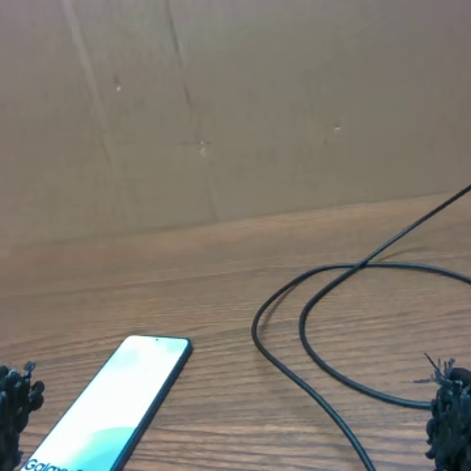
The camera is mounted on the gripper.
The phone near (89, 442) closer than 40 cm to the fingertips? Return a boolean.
true
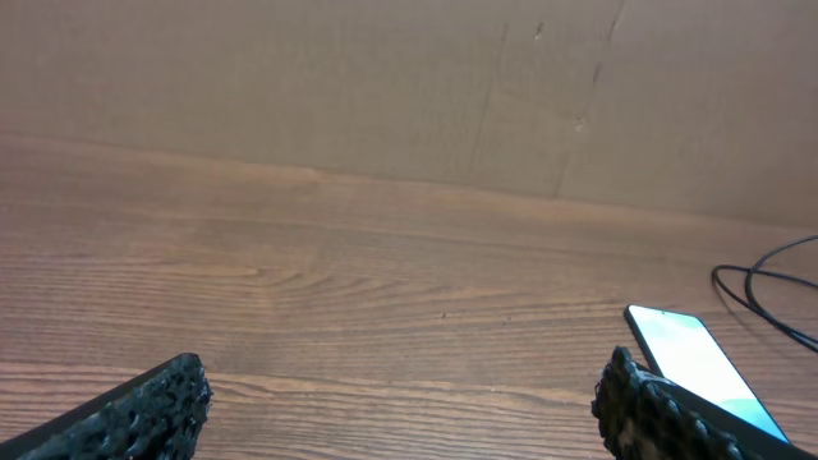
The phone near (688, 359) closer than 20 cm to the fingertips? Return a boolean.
false
